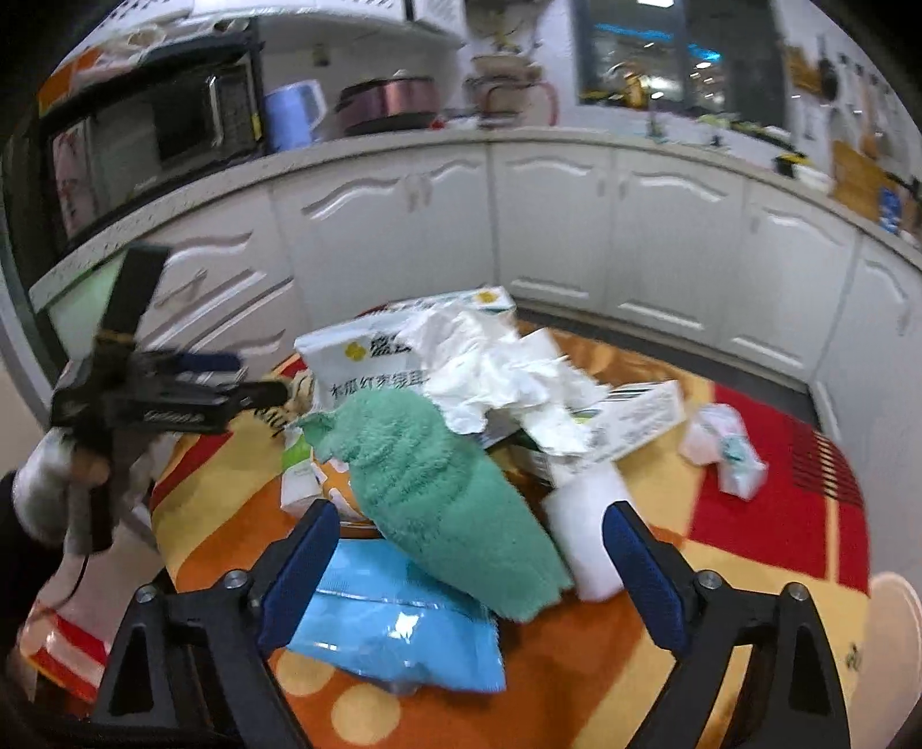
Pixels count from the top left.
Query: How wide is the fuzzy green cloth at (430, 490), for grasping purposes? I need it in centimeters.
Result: About 5.1 centimeters.
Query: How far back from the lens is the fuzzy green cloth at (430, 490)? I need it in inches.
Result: About 5.0 inches.
